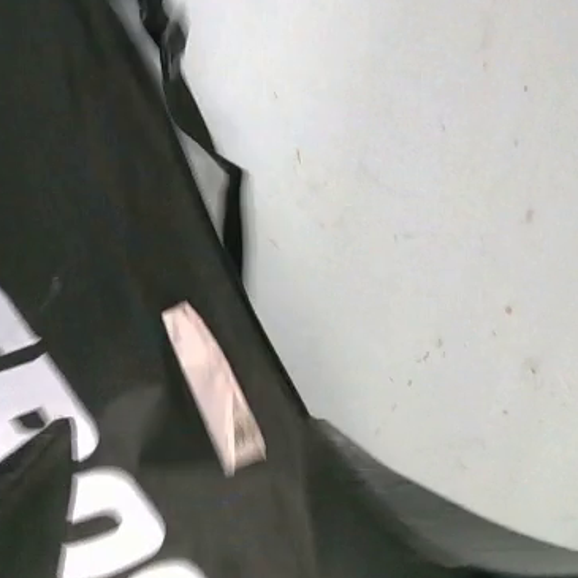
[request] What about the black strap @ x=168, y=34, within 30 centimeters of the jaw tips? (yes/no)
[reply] yes
